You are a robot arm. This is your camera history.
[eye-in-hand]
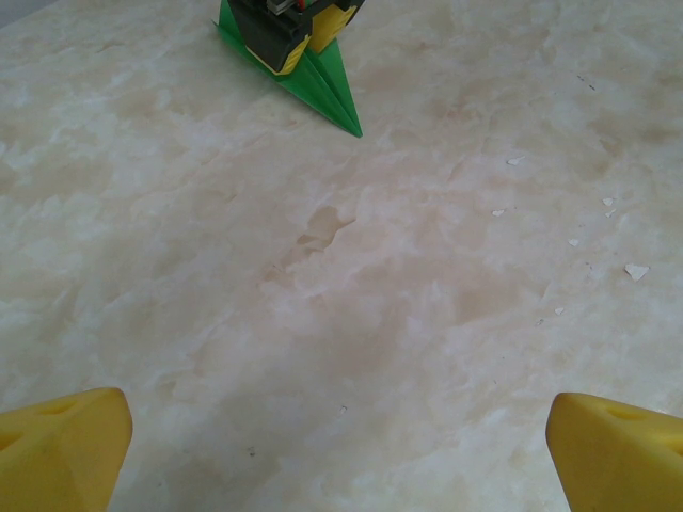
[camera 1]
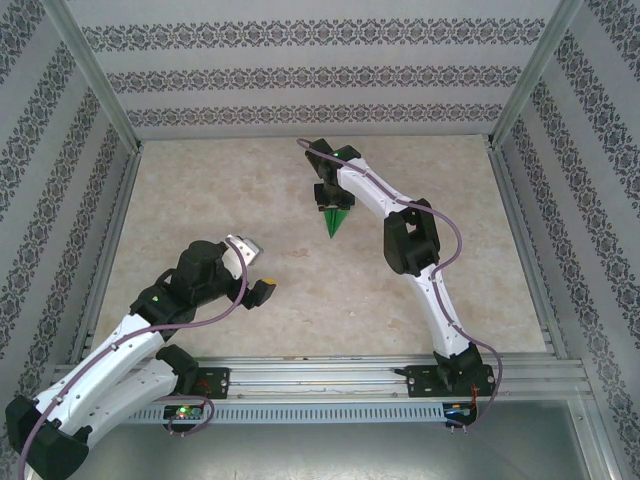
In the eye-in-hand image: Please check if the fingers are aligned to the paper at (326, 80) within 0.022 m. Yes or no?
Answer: no
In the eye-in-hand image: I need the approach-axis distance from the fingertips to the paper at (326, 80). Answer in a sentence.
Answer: Moving straight along its axis, the tool tip reaches the level of the paper at (326, 80) after 0.299 m.
